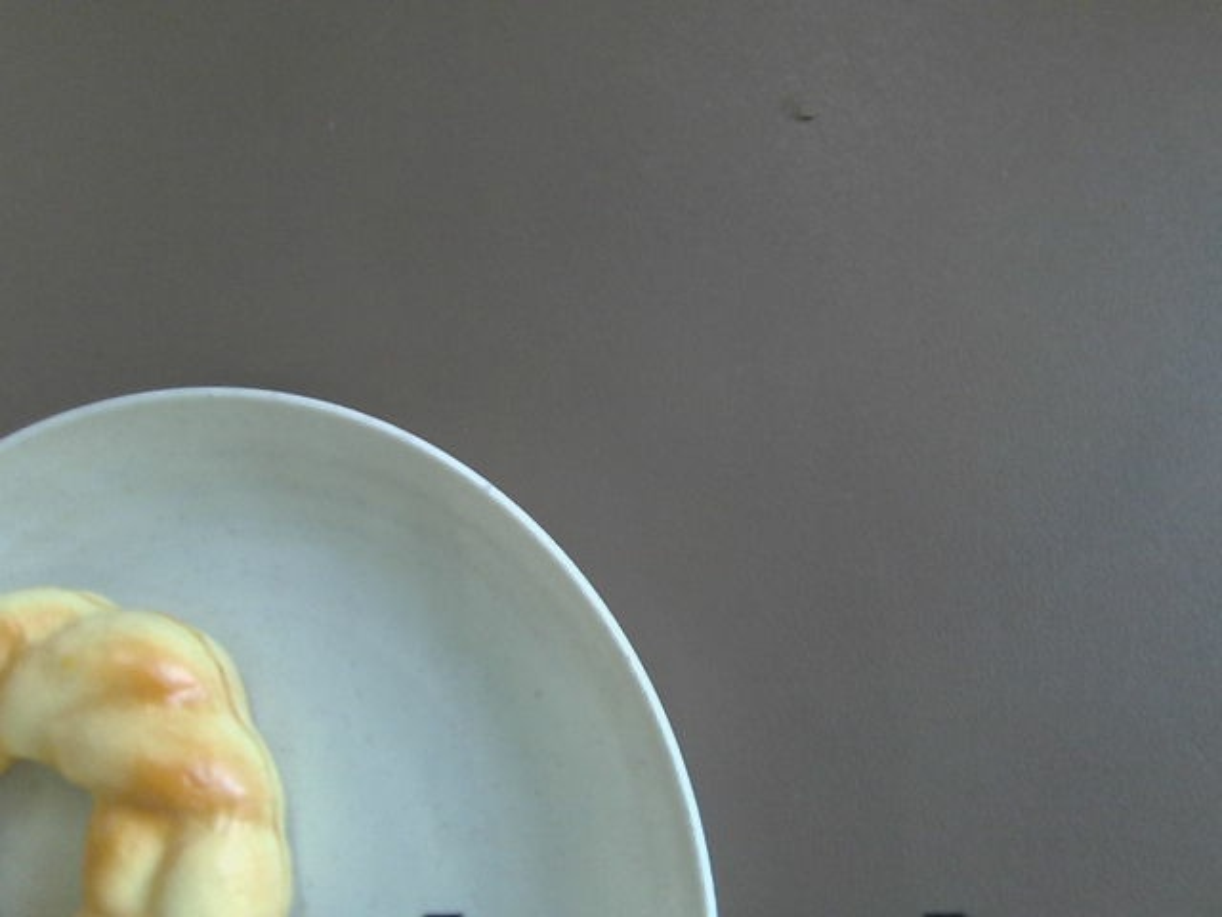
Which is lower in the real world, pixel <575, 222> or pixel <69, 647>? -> pixel <575, 222>
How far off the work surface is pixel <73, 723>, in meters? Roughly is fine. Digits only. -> 0.03
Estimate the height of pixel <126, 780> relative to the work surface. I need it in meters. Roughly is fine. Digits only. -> 0.03
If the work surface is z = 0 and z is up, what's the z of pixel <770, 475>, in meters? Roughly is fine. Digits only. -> 0.00
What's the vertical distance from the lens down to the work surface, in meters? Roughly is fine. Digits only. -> 0.19
